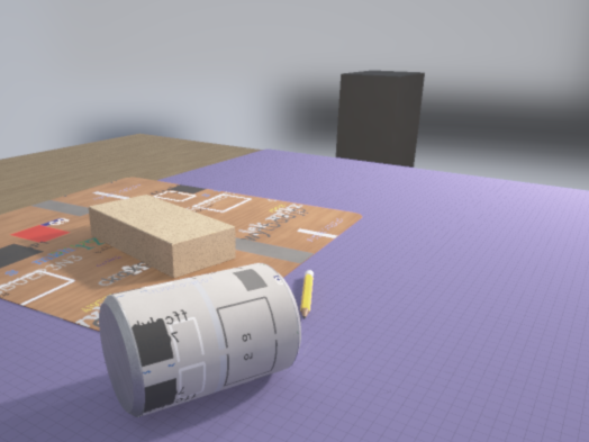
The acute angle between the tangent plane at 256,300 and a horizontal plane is 41 deg.
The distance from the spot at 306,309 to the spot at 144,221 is 212 millimetres.
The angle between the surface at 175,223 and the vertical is 90 deg.
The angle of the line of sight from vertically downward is 72 deg.
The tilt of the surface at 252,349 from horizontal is 84 deg.
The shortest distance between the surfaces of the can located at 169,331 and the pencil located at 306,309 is 54 millimetres.
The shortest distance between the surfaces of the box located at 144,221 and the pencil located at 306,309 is 81 millimetres.
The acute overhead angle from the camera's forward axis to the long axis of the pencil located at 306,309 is 3 deg.
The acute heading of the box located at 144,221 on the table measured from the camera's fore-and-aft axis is 47 deg.
